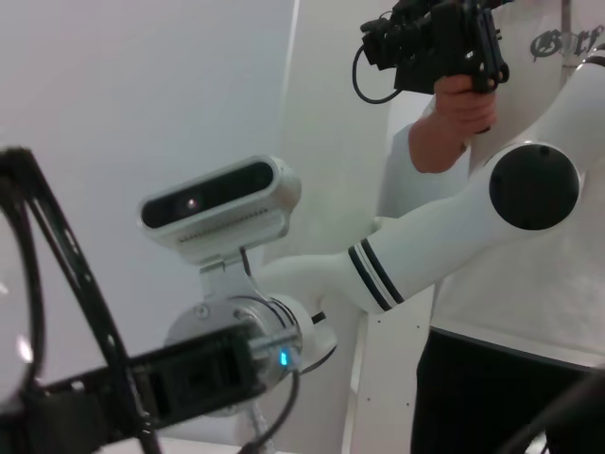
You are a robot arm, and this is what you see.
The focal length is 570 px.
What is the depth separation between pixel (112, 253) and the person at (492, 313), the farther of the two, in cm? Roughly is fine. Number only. 19
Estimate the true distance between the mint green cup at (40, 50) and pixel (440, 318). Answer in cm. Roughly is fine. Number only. mint green cup not visible
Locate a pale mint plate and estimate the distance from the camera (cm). not visible
